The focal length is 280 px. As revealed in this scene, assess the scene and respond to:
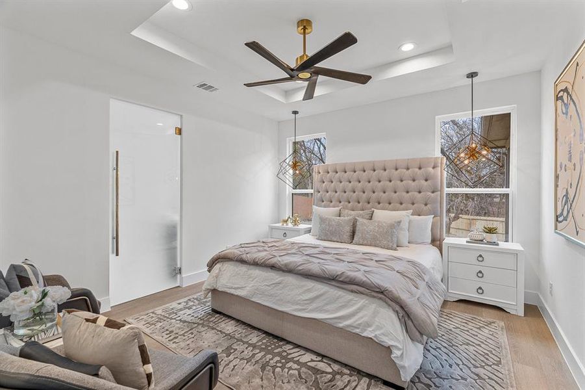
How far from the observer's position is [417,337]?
1.85 meters

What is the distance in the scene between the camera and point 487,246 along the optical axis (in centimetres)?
307

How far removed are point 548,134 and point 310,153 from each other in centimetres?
329

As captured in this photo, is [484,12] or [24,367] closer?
[24,367]

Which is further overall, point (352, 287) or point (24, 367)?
point (352, 287)

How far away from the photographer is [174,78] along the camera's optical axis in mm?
3465

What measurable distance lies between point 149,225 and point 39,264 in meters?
1.11

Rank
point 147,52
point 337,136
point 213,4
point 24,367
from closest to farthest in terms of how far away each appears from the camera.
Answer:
point 24,367 < point 213,4 < point 147,52 < point 337,136

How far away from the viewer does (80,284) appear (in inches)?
113

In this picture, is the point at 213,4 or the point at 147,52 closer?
the point at 213,4

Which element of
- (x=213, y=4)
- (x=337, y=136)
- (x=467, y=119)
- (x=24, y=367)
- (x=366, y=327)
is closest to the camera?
(x=24, y=367)

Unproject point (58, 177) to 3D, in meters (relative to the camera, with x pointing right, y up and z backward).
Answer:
(-2.27, 0.17, -2.72)

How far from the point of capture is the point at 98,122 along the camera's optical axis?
2.99 metres

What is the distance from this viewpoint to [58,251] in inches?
107

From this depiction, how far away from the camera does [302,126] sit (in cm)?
521

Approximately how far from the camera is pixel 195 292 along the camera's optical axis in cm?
366

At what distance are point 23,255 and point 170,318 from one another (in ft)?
4.65

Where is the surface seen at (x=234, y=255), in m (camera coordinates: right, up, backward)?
(-0.58, -0.59, -2.79)

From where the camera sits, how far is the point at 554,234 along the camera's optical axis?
8.46 feet

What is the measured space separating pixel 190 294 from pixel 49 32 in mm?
3046

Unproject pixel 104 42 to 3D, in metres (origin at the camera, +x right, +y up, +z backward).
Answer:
(-1.79, 1.44, -2.67)

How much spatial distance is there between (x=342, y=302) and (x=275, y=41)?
2.60 meters

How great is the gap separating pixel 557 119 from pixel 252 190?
396cm
